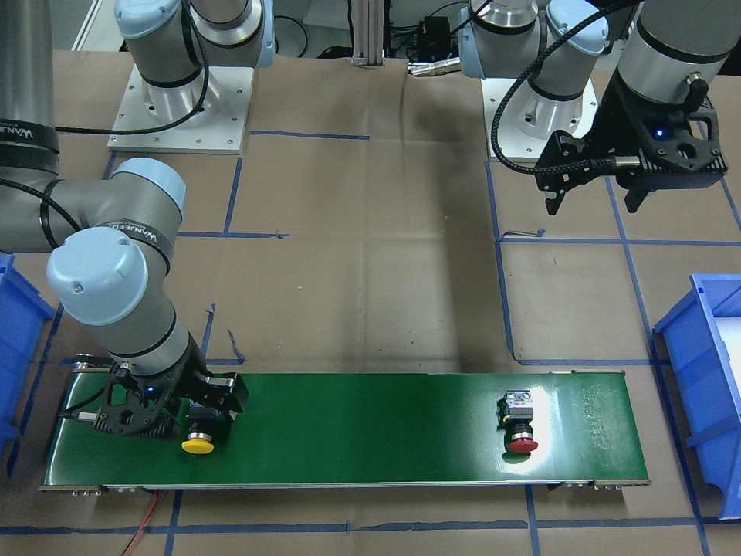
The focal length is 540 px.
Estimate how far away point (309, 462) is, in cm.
70.9
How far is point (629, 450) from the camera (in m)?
0.738
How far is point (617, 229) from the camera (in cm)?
100.9
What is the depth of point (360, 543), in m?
0.727
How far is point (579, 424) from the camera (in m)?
0.750
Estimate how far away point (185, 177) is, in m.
1.029
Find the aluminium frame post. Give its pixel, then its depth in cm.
(368, 16), 108.9 cm
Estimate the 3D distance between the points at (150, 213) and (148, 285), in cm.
8.2
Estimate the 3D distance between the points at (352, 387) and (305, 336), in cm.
15.4
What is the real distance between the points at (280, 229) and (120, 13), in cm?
43.6
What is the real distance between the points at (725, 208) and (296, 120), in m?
0.870
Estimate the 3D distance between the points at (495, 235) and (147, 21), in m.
0.688
